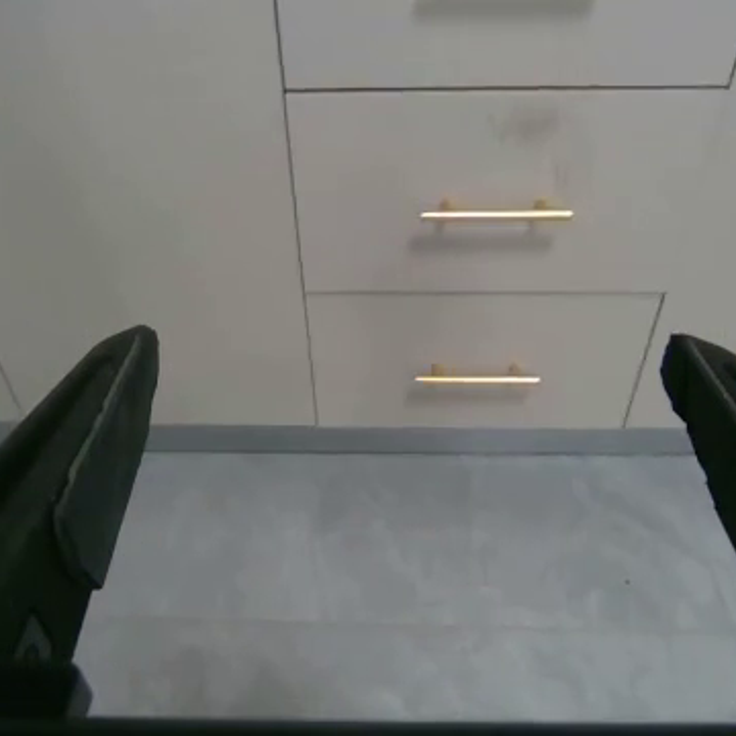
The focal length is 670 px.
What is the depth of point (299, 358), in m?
0.806
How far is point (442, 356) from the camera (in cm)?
78.6
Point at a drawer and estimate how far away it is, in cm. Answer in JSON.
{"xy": [571, 338], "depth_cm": 76.4}
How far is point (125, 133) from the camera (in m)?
0.635
